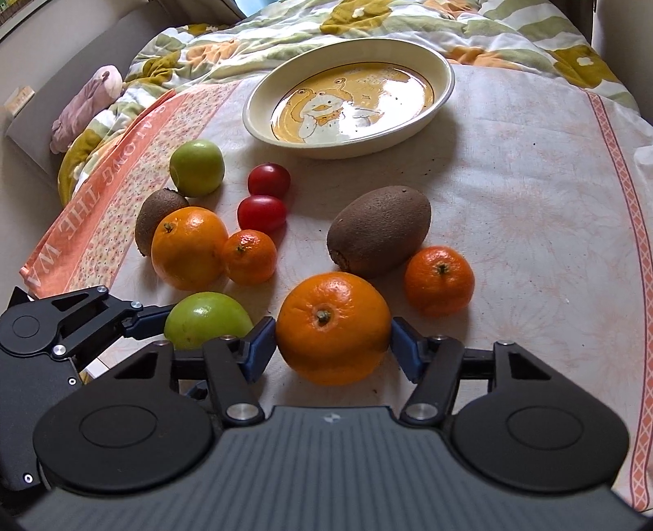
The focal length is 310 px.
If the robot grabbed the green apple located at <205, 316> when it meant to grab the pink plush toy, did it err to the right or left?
right
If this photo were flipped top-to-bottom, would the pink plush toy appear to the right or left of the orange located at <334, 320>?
left
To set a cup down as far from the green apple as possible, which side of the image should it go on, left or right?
right
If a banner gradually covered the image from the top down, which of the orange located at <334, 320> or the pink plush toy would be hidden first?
the pink plush toy
